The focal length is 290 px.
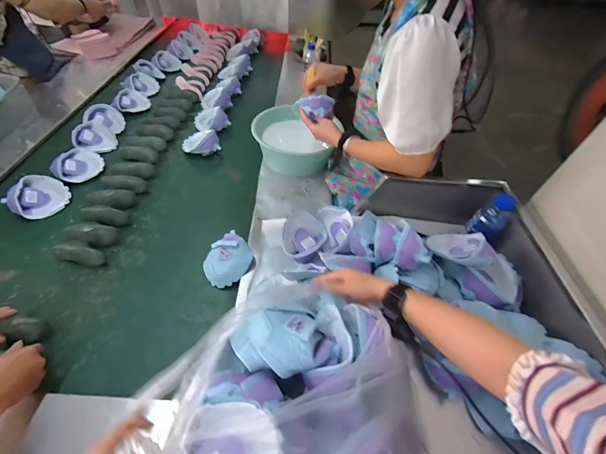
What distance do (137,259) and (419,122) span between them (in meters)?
0.78

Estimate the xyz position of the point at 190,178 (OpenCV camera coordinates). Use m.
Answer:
(-0.389, -0.168, 1.024)

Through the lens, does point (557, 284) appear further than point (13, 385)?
Yes

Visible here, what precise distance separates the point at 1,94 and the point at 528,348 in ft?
5.36

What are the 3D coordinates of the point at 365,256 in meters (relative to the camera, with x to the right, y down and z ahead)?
(0.147, 0.070, 0.697)

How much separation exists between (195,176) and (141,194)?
179mm

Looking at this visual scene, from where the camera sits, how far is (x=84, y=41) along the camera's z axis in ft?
4.66

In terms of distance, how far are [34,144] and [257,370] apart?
3.934 feet

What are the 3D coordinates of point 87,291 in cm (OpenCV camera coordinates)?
(-52.6, 15.9, 72.2)

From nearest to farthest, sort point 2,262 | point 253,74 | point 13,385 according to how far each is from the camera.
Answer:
1. point 13,385
2. point 2,262
3. point 253,74

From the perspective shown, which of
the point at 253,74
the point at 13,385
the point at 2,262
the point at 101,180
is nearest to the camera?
the point at 13,385

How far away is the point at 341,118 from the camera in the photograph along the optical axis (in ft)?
3.47

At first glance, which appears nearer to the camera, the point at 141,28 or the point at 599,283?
the point at 599,283

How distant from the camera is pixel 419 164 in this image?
67.0 cm

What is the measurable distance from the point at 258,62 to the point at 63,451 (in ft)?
6.28

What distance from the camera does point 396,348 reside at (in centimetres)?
43.7

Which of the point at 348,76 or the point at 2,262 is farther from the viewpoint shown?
the point at 348,76

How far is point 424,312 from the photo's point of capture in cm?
43.4

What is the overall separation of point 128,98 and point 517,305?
1.56 metres

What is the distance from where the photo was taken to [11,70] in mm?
1209

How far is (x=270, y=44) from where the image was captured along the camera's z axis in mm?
2018

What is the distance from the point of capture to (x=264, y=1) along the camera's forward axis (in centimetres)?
180.1

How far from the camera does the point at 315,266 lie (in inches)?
27.65
